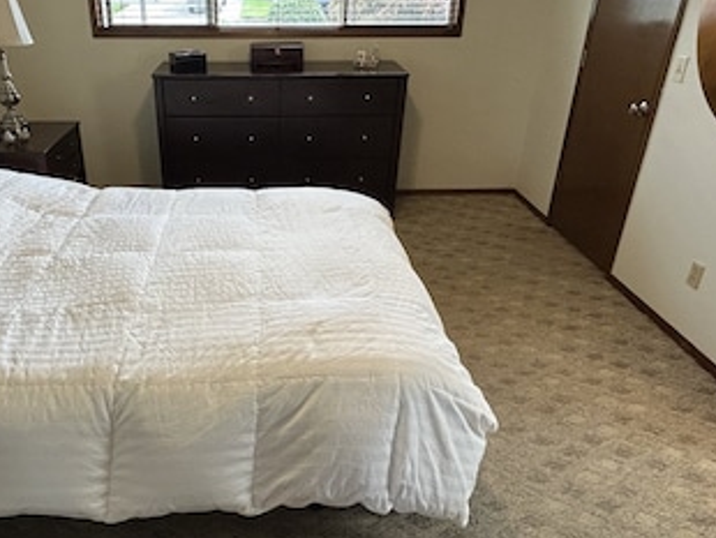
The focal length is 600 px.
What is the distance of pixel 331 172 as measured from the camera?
155 inches

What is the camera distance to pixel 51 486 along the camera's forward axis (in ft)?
4.59

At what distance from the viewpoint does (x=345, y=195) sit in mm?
2525

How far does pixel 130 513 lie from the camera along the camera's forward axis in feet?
4.82

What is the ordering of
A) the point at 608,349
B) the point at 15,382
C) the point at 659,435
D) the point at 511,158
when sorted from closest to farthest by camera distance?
the point at 15,382
the point at 659,435
the point at 608,349
the point at 511,158

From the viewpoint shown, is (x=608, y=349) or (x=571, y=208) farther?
(x=571, y=208)

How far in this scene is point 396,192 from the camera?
4410mm

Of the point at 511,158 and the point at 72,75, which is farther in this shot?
the point at 511,158

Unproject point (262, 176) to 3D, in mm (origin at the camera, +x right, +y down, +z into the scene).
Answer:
(-663, -613, 3847)

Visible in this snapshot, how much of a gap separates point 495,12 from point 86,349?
12.0ft

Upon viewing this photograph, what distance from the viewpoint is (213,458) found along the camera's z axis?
4.79 feet

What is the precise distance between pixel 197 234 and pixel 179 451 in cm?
90

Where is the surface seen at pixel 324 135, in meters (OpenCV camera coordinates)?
(-0.25, -0.86, 3.80)

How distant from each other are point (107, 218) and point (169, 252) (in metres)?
0.43

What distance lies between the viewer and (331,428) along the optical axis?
1486 millimetres

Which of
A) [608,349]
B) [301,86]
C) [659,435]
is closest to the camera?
[659,435]

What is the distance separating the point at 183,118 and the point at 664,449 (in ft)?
9.69

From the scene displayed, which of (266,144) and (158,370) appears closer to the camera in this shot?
(158,370)

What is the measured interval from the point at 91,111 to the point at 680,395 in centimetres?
372

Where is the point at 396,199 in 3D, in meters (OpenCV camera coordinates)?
(0.23, -0.51, 4.43)

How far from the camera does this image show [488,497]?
203 cm

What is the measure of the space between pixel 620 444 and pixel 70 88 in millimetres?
3732

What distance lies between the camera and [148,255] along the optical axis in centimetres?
194
